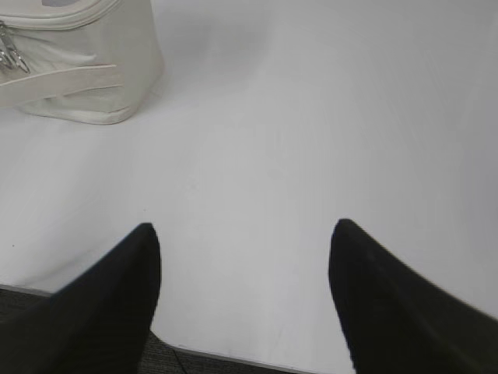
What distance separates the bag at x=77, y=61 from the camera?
Seen from the camera, the bag at x=77, y=61 lies at a depth of 36.5cm.

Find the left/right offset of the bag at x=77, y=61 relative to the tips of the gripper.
The side-to-side move that centers the gripper on the bag at x=77, y=61 is 15.5cm left.

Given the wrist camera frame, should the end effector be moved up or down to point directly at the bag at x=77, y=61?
From the wrist cam's viewpoint, getting the tool on the bag at x=77, y=61 means going up.

